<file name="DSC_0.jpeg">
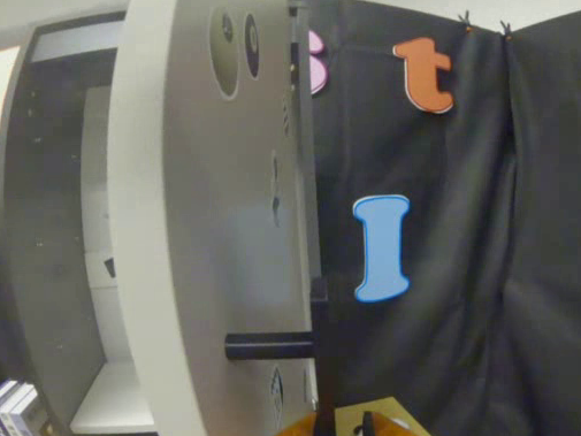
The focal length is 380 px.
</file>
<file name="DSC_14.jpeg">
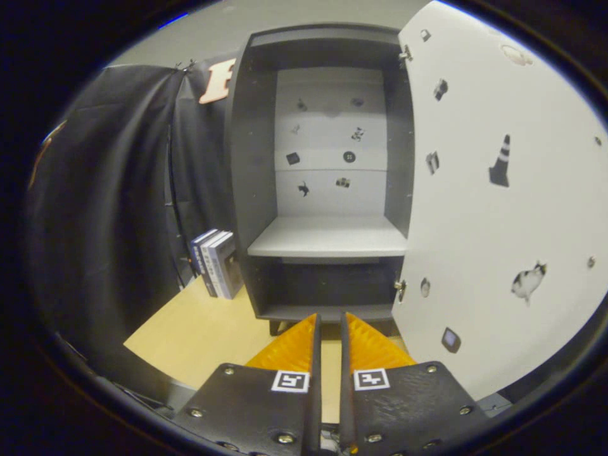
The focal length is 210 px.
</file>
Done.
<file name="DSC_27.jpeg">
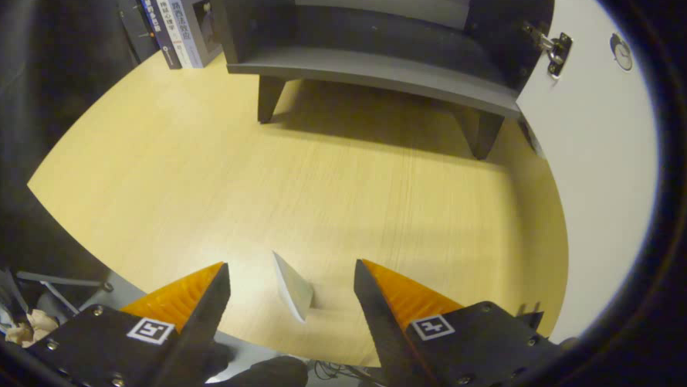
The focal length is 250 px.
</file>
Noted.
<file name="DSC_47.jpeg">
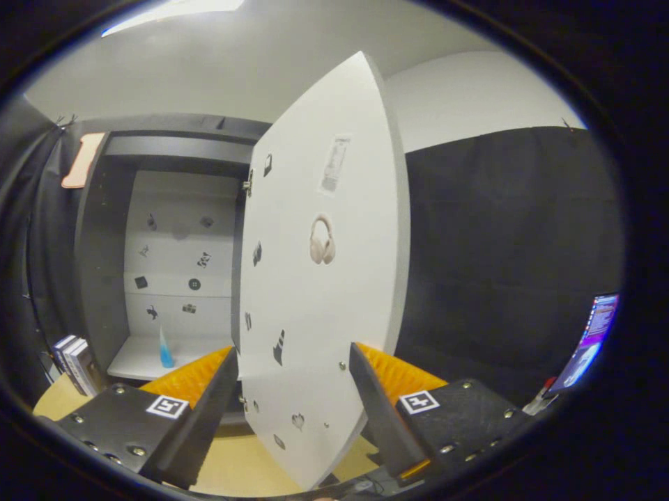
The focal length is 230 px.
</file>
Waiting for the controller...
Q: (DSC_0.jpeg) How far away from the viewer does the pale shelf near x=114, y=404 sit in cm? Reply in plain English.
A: About 46.3 cm.
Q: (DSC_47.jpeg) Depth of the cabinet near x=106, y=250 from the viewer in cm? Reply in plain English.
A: It's 34.9 cm away.
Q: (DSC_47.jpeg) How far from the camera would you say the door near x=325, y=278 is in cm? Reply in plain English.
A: I'd estimate 20.2 cm.
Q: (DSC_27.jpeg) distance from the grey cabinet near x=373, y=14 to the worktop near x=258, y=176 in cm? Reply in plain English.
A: The distance is about 39.9 cm.
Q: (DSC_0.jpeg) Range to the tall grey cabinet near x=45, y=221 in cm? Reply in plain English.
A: It's 48.9 cm away.
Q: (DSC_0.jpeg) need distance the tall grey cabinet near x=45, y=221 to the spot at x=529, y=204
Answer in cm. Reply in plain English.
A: It's about 116.8 cm.
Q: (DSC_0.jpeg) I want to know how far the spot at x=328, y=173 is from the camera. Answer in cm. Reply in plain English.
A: Depth: 96.9 cm.
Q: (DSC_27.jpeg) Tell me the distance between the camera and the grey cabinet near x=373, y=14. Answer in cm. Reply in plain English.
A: About 35.5 cm from the camera.
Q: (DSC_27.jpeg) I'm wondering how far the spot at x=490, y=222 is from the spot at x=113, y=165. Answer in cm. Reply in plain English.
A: Close to 55.7 cm.
